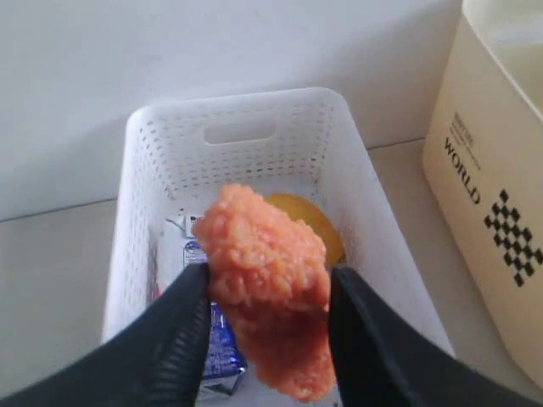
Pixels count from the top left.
The scene depth at the nugget at [264, 264] is 10.9 cm.
With point [64, 378] set to zero depth, the basket at [140, 255] sits at 17.2 cm.
The depth of point [78, 52] is 24.0 cm.
Seen from the camera, point [355, 370] lies at a depth of 9.2 cm.
